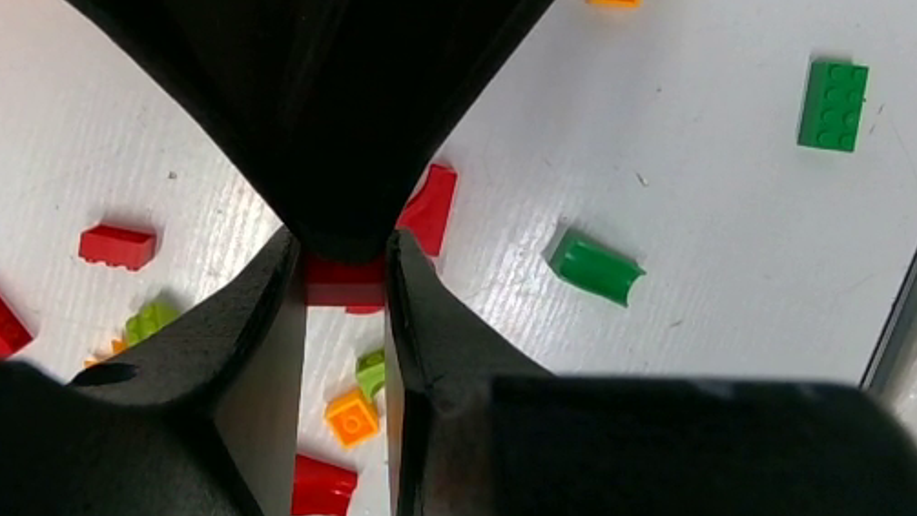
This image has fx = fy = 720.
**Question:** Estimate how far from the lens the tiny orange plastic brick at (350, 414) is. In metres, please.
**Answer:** 0.033 m

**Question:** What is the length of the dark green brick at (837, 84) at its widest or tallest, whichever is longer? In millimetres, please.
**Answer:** 32 mm

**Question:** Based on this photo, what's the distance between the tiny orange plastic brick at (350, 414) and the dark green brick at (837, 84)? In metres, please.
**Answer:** 0.284 m

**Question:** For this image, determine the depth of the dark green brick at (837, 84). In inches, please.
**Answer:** 10.1 in

